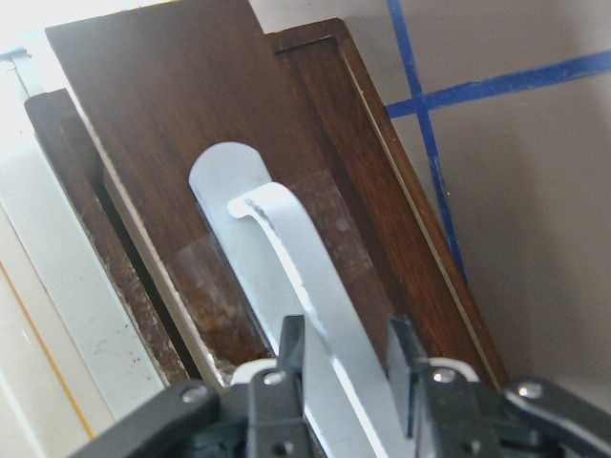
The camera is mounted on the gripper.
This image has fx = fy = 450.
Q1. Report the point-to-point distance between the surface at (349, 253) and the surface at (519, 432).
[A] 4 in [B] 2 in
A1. [A] 4 in

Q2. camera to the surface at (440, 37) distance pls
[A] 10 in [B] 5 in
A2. [A] 10 in

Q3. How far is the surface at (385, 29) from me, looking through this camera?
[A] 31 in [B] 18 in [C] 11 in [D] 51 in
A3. [C] 11 in

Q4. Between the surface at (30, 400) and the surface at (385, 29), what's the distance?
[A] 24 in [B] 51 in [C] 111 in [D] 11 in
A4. [D] 11 in

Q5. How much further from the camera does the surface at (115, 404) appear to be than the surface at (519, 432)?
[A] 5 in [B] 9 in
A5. [A] 5 in

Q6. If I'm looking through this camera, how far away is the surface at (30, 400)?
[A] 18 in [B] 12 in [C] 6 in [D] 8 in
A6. [D] 8 in

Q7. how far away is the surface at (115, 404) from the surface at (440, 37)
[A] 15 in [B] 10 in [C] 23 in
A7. [B] 10 in

